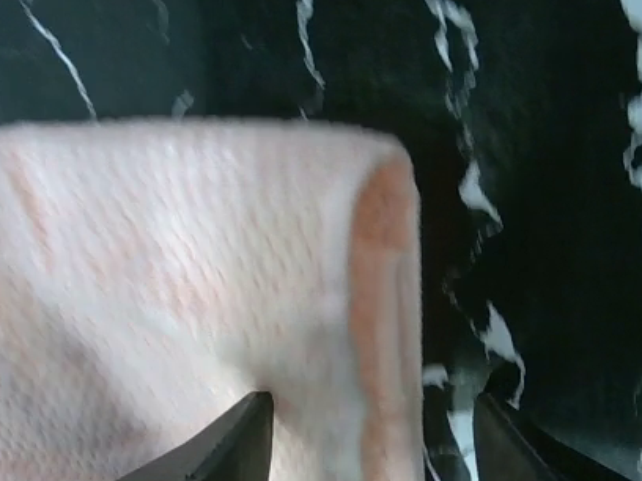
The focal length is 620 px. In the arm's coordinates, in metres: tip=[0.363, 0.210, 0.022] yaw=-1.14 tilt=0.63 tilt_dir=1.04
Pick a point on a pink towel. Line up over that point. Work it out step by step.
Pink towel: at (84, 286)
Where the gripper would land: (371, 409)
Gap right in the picture ~ -0.083 m
Gap up in the picture ~ 0.024 m
Picture right, in the arm's axes = (cos(yaw), sin(yaw)) = (cos(-1.14), sin(-1.14)) = (0.418, -0.909)
Picture up, in the arm's axes = (-sin(yaw), cos(yaw)) = (0.909, 0.418)
Move = gap right * picture right + gap up * picture up = -0.083 * (0.418, -0.909) + 0.024 * (0.909, 0.418) = (-0.013, 0.085) m
Target = tip + move = (0.363, 0.210) + (-0.013, 0.085) = (0.350, 0.295) m
Length of the move = sqrt((-0.013)**2 + 0.085**2) = 0.086 m
Lined up already (within 0.02 m)? 0.086 >= 0.02, so no
